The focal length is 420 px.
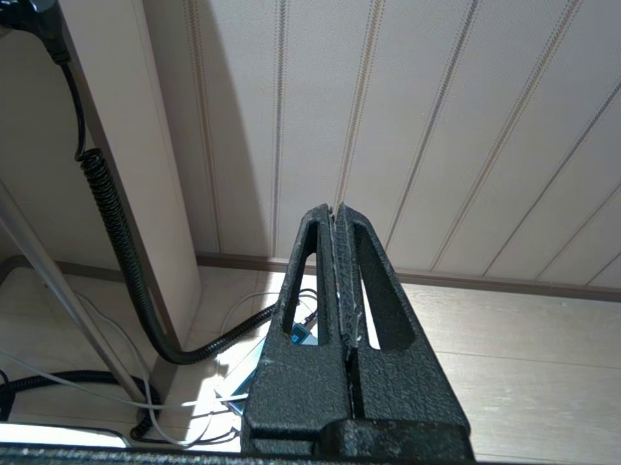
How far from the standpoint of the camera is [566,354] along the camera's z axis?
0.963 metres

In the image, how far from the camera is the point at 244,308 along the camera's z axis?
0.990m

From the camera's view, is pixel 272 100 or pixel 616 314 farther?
pixel 616 314

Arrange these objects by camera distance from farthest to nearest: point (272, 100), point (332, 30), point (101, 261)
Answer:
point (101, 261) → point (272, 100) → point (332, 30)

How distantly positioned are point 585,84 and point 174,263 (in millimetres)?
683

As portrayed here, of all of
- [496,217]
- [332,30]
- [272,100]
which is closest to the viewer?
[332,30]

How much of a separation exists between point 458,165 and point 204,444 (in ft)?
2.246

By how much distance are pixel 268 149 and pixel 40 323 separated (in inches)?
26.70

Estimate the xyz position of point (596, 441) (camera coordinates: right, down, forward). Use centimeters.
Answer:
(56.6, 41.5, 84.1)

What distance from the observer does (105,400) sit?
816mm

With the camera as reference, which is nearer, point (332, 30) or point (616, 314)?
point (332, 30)

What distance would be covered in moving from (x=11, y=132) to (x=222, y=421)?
2.098ft

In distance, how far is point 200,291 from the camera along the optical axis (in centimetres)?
99.6

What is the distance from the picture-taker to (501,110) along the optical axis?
601 millimetres

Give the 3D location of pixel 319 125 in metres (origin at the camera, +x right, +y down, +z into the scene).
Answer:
(0.012, -0.165, 0.645)

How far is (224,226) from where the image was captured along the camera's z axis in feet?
2.825

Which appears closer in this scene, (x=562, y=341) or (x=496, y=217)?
(x=496, y=217)

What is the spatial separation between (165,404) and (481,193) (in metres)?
0.723

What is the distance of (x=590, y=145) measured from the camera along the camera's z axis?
2.093 feet

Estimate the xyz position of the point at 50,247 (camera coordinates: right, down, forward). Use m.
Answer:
(-0.599, 0.033, 0.937)

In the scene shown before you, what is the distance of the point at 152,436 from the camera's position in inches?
31.01

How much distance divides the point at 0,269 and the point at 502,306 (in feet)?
4.080

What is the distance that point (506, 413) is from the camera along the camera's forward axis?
0.868 m
